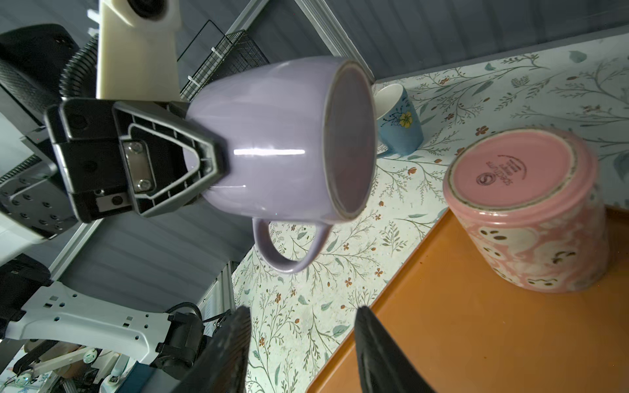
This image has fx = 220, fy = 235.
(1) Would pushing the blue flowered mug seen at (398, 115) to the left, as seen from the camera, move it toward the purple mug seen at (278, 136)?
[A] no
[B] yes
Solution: B
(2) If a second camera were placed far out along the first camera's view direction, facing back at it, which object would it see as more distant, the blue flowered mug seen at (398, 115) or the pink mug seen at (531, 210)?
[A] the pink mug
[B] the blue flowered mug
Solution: A
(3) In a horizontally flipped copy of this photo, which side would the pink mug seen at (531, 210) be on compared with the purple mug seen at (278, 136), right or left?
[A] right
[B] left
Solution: B
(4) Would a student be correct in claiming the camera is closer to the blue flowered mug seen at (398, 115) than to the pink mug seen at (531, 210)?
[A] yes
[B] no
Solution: B
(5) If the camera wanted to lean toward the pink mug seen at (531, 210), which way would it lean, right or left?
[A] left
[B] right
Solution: B
